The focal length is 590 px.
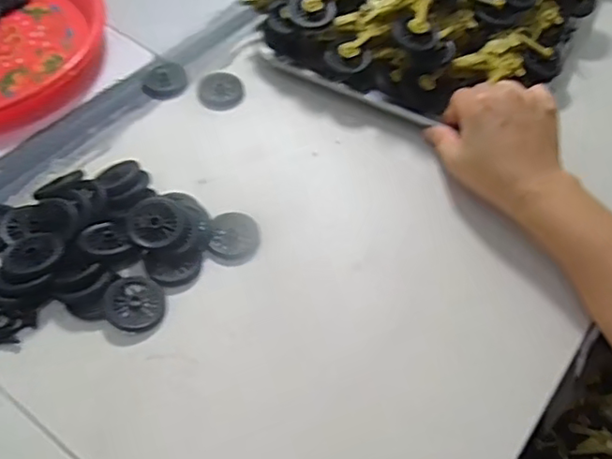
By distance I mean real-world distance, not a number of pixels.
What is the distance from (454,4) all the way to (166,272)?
12.68 inches

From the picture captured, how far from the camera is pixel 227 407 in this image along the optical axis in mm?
364

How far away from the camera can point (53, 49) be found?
556 millimetres

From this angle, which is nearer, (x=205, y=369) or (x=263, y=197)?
(x=205, y=369)

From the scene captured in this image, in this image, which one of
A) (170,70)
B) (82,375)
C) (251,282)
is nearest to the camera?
(82,375)

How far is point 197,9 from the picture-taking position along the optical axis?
81.9cm

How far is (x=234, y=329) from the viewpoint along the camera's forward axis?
39.1 centimetres

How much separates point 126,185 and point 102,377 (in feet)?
0.464

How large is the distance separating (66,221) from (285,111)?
199mm

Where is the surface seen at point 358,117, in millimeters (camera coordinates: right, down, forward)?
(46, -96, 510)

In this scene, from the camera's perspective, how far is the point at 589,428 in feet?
2.726

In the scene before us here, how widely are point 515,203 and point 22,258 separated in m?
0.333

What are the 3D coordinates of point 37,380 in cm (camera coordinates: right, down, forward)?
(-16.1, 9.2, 37.3)

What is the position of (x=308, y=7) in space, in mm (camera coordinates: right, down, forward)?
(4, -181, 490)

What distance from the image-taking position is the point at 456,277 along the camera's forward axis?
0.425m

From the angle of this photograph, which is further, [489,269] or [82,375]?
[489,269]

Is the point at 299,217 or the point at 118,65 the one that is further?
the point at 118,65

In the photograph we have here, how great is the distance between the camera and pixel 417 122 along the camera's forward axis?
1.620ft

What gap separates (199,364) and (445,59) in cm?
30.6

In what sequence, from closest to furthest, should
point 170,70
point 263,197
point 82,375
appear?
1. point 82,375
2. point 263,197
3. point 170,70

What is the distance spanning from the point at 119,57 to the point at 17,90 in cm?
8.8

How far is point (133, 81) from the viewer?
1.743ft

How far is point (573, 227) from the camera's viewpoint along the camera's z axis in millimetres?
385
